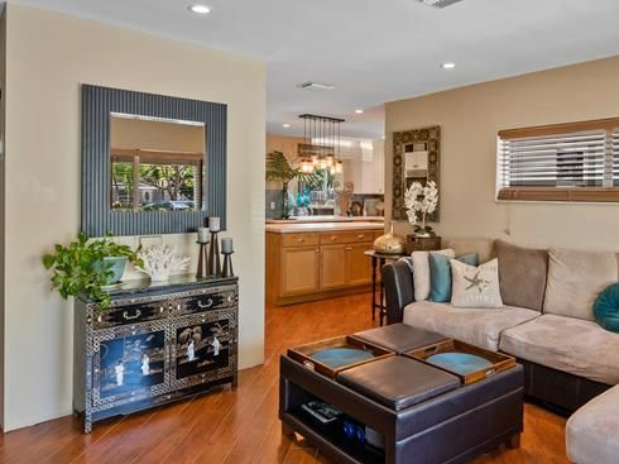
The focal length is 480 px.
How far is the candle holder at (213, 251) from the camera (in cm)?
344.1
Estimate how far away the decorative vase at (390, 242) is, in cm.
492.2
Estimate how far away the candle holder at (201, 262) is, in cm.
336.7
